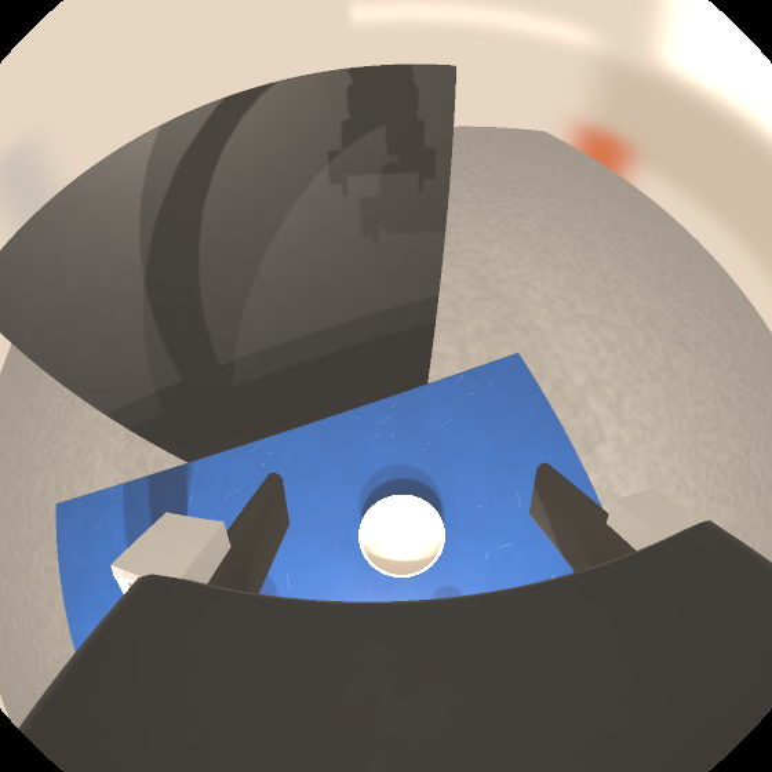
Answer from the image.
Q: what's the side-to-side gap from the fingers to the spot at pixel [309, 525]
A: 10.5 centimeters left
Q: From the wrist camera's point of view, how high or low is the spot at pixel [309, 525] relative to the gripper's aim?
A: 19.4 centimeters down
Q: If the gripper were to line up with the spot at pixel [553, 414], would it shift left or right?
A: right
Q: Identify whether the spot at pixel [310, 428] is left or right of the gripper in the image.
A: left
